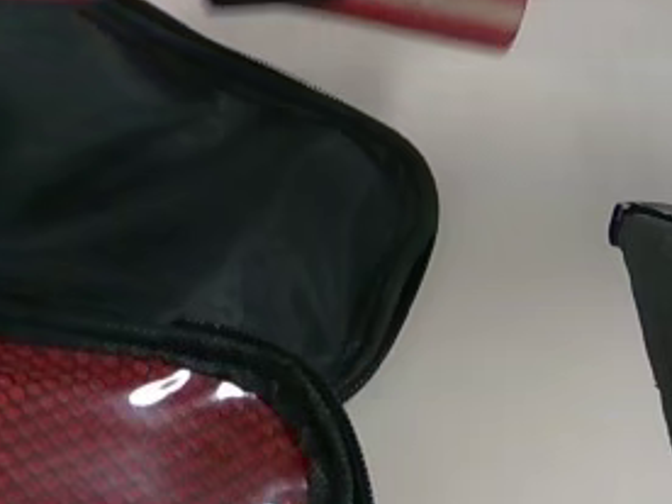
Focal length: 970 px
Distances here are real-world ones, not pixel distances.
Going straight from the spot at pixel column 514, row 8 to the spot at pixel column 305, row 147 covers 8.2 centimetres.
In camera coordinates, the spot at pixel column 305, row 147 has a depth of 30.4 centimetres.
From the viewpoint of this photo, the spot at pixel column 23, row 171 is 29.1 centimetres away.
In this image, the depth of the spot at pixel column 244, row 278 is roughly 26.4 centimetres.
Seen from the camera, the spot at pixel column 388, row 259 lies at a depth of 27.5 centimetres.
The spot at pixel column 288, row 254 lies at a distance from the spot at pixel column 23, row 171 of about 9.0 centimetres.
